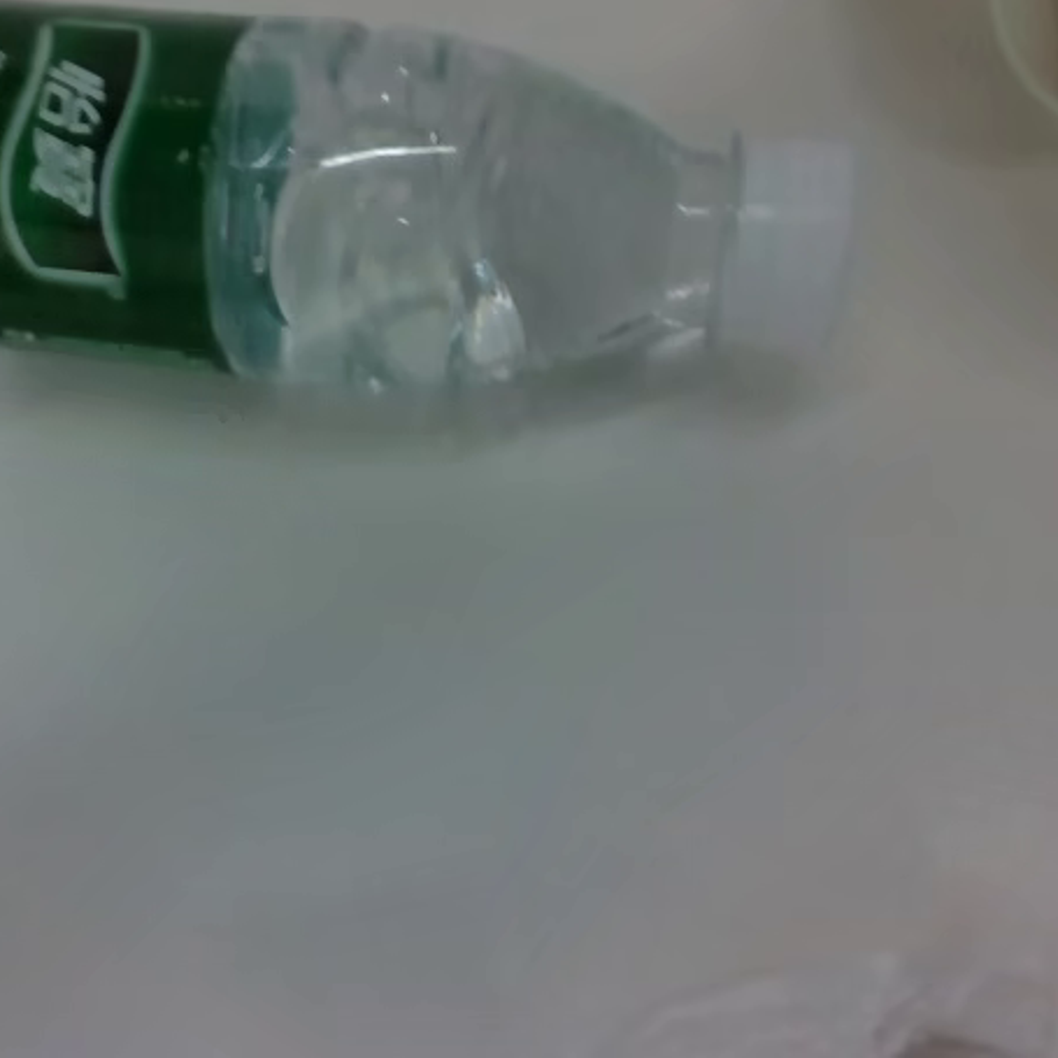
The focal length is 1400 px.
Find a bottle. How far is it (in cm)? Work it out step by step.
Position in the image: (273, 198)
Opposite edges: (286, 382), (314, 23)
Size in the image = √((314 − 286)² + (382 − 23)²) = 360 px
Actual size ≈ 5.7 cm
Depth = focal length × actual size / size in the image = 1400 × 5.7 / 360 = 22.2 cm
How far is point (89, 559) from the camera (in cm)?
25.5
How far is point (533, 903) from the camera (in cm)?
21.7
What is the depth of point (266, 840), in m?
0.227
